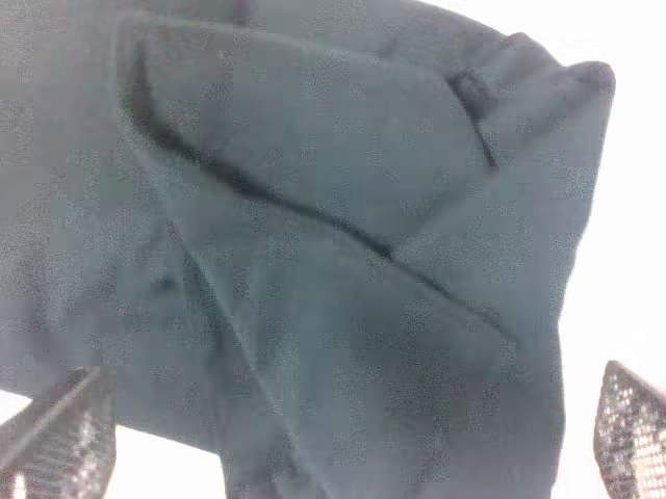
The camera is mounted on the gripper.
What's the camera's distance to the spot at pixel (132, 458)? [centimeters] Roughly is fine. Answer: Looks like 30 centimeters.
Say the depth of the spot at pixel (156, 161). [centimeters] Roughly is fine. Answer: 27 centimeters from the camera.
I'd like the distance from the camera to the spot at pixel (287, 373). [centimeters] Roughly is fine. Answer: Roughly 28 centimeters.
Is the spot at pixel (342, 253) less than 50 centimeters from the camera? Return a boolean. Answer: True
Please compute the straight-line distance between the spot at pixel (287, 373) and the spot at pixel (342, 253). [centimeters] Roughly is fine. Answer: About 6 centimeters apart.
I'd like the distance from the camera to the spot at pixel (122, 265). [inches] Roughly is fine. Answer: Its depth is about 11 inches.
